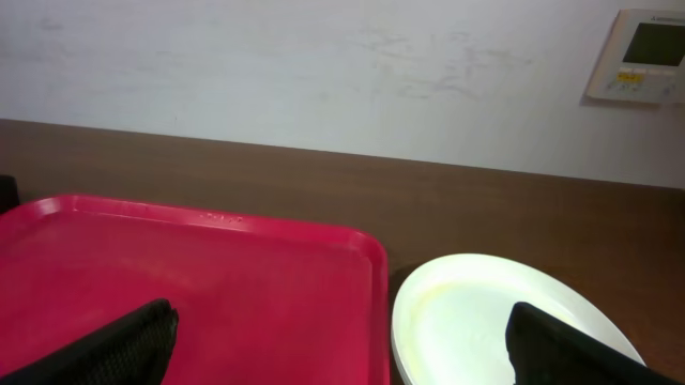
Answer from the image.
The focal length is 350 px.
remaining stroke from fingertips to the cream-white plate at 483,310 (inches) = 6.7
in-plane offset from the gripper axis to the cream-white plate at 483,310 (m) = 0.130 right / 0.159 down
